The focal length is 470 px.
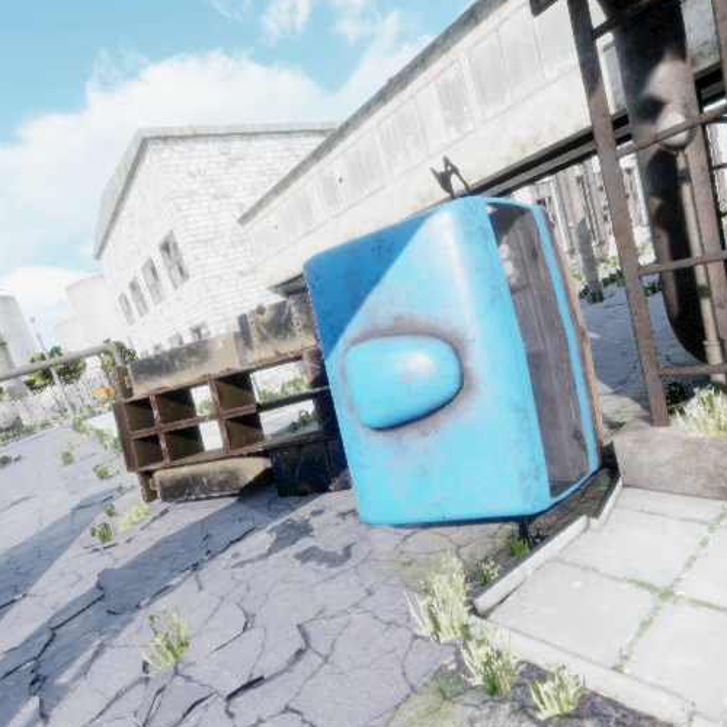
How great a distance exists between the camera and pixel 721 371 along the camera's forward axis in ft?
13.5

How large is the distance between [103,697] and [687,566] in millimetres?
5100

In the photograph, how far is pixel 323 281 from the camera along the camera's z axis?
4.53m

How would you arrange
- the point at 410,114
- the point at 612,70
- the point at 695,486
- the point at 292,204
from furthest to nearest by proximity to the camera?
1. the point at 292,204
2. the point at 410,114
3. the point at 612,70
4. the point at 695,486

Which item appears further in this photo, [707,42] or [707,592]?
[707,42]

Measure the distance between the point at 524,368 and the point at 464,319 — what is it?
70 cm

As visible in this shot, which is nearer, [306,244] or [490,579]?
[490,579]

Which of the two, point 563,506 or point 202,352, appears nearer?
point 563,506

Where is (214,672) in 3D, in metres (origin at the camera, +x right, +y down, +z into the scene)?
(-1.31, 2.73, 4.00)

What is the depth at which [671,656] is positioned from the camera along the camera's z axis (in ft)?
9.37

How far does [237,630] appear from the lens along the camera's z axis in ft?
14.6

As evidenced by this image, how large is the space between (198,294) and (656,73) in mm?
18282

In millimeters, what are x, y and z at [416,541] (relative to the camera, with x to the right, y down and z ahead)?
(593, 2002, 5112)

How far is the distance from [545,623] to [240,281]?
18.9 m

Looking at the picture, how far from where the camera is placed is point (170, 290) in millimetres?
22863

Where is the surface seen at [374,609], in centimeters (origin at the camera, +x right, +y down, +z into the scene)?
(10, 228, 418)

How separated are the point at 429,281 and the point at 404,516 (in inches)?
85.5

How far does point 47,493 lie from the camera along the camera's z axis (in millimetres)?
14125

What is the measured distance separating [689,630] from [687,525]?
1.27 meters

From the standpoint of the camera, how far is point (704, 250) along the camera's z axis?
443 cm

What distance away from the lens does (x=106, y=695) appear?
13.4ft

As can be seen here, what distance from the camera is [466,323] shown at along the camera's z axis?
3.98 m

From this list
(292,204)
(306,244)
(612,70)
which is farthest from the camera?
(292,204)
